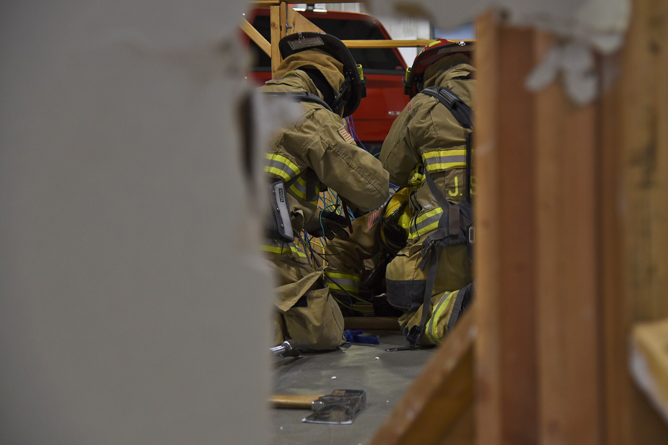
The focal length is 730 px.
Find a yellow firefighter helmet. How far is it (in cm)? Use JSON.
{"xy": [396, 221], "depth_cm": 324.4}
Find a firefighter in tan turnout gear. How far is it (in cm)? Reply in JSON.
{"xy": [308, 174], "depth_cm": 294.5}
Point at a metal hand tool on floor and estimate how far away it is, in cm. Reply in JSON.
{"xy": [326, 405], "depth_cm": 227.4}
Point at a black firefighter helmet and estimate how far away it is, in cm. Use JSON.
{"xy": [340, 55], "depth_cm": 312.3}
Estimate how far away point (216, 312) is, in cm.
147.1
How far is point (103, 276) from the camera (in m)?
1.460
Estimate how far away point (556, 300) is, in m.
1.383
